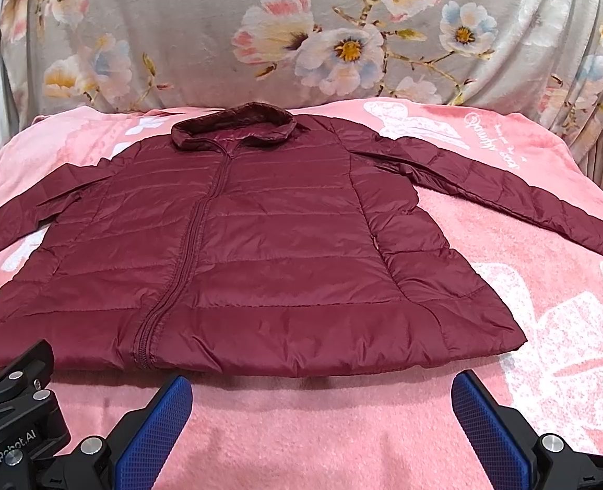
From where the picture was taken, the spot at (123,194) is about 41.5cm away.
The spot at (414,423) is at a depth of 17.5cm.
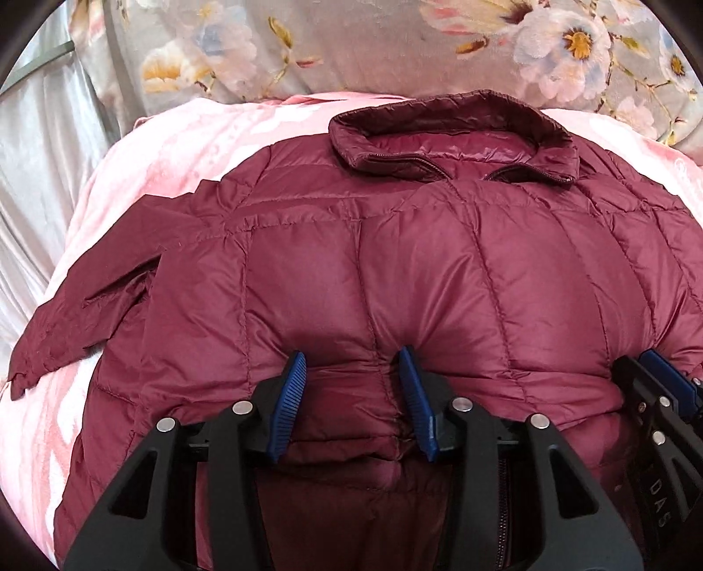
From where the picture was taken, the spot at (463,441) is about 5.9cm away.
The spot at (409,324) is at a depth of 11.7cm.
